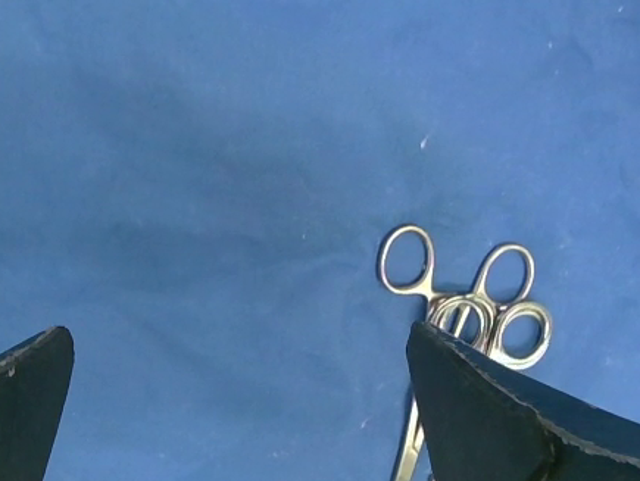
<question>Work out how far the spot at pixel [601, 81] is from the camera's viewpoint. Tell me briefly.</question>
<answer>Somewhere near 23.9 centimeters.</answer>
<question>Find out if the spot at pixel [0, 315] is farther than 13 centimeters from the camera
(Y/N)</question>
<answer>Y</answer>
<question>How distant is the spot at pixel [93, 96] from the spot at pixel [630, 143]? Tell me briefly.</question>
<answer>Around 21.6 centimeters.</answer>
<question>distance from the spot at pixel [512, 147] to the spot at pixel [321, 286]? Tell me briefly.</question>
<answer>Approximately 9.5 centimeters.</answer>
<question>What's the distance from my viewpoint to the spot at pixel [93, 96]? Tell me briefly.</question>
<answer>I'd say 19.9 centimeters.</answer>
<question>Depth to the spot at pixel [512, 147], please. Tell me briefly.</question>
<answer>It's about 23.7 centimeters away.</answer>
